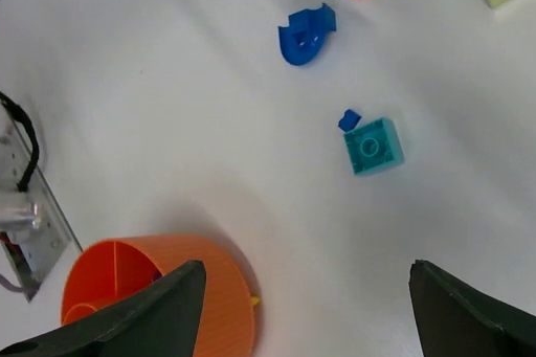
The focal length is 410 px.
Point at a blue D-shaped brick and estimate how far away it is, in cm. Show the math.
Position in the image: (303, 37)
Endpoints: (283, 56), (328, 7)
Apparent size = √((328 - 283)² + (56 - 7)²) = 67 px
Real size ≈ 5.0 cm
Depth = focal length × real size / apparent size = 410 × 5.0 / 67 = 30.6 cm
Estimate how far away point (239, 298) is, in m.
0.326
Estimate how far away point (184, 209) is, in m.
0.398
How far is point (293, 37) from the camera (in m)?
0.320
